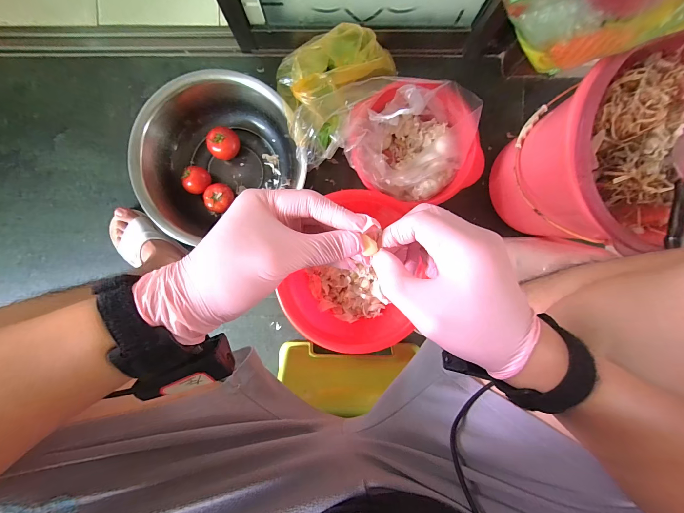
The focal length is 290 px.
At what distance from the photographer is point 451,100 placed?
1.979 ft

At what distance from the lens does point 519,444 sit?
0.31m

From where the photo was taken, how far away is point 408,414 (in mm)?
385

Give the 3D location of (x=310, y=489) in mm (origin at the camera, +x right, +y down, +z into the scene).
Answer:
(-32, 235, 295)

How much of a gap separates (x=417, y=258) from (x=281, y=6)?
2.304 ft

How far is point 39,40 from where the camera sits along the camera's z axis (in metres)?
0.72

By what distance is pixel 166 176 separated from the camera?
0.67 meters

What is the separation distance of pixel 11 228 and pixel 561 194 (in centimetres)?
121.1

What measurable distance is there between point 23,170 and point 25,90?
19.6 centimetres

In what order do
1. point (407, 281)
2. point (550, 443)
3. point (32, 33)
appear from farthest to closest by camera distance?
point (32, 33)
point (550, 443)
point (407, 281)

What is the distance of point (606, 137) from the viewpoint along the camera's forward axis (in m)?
0.43

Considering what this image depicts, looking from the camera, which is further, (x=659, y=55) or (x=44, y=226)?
(x=44, y=226)

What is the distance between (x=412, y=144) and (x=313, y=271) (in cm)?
39.3

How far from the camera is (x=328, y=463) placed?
32.3 cm

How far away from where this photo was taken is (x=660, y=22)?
277mm

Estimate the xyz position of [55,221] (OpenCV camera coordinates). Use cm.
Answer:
(-71.5, -8.7, 73.1)

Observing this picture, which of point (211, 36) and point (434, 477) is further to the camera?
point (211, 36)

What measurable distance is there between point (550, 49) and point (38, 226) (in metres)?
1.09

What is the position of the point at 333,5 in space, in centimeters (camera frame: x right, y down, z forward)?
(-1.8, -53.1, 61.8)

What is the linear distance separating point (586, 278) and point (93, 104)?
107.4 cm

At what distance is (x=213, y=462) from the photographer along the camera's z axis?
0.961 ft

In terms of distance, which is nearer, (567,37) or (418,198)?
(567,37)

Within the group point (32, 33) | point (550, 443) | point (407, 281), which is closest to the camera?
point (407, 281)
